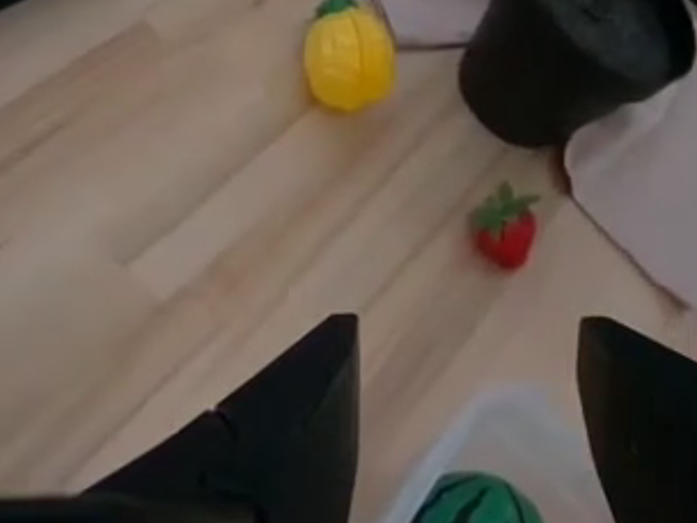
Input: Which side edge of the image is the yellow fruit at (349, 47) not nearer to than the strawberry at (503, 223), right or left?
Output: right
Input: Suppose the lens faces north horizontally: is the strawberry at (503, 223) more to the east or west of the image centre?
Output: east
Input: Reading the photo row by row from the bottom, which of the yellow fruit at (349, 47) or the strawberry at (503, 223) would you reach first?
Output: the strawberry
